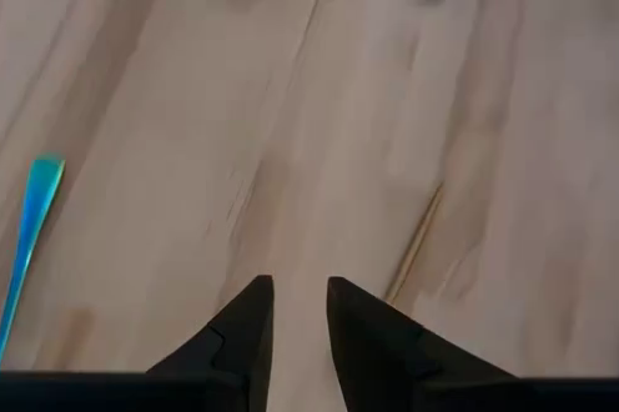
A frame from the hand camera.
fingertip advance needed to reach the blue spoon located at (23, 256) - 12 centimetres
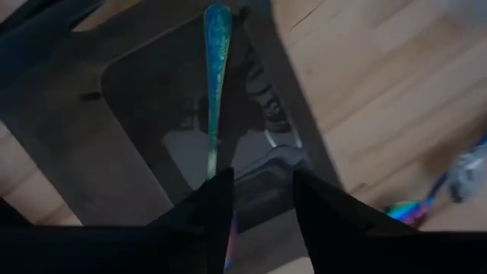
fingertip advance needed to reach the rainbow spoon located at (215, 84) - 9 centimetres
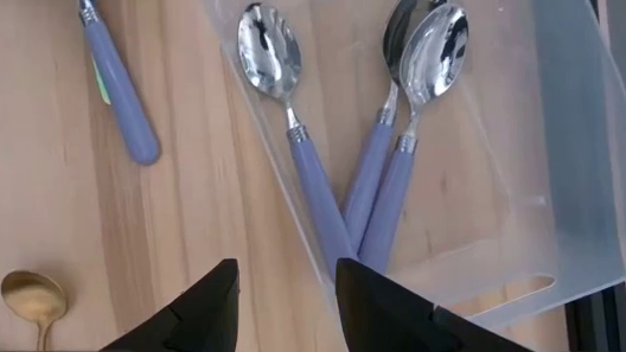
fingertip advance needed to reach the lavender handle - 14 centimetres
